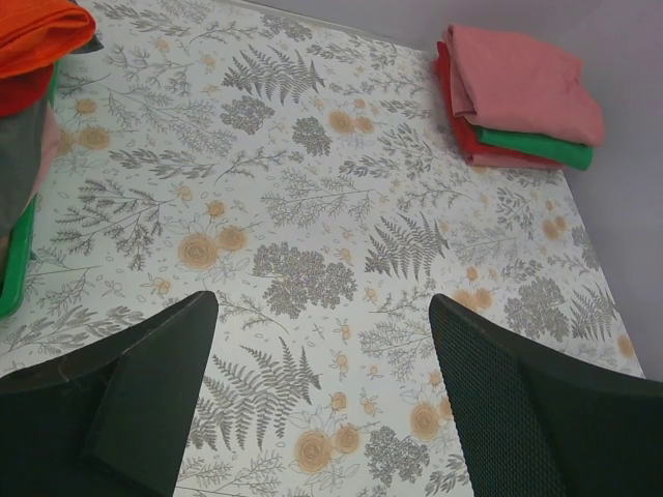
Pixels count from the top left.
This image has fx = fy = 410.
Tell me if the surface at (639, 172) is beyond 100 centimeters from the camera. -> no
Tell me if the surface at (66, 169) is beyond 51 centimeters from the camera. -> no
Tell me if the surface at (655, 295) is beyond 100 centimeters from the camera. -> no
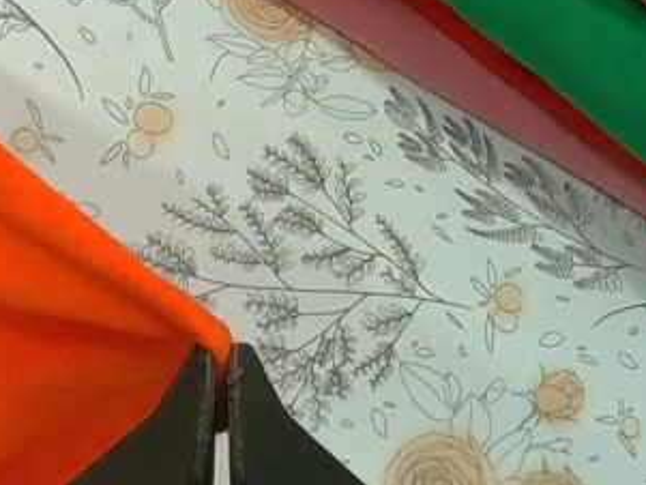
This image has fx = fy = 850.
Tell me if the surface at (544, 393) is beyond 75 centimeters from the camera. -> no
Tell me if the surface at (200, 460) is beyond 5 centimeters from the camera. -> yes
Tell me if the surface at (481, 265) is beyond 50 centimeters from the camera. -> no
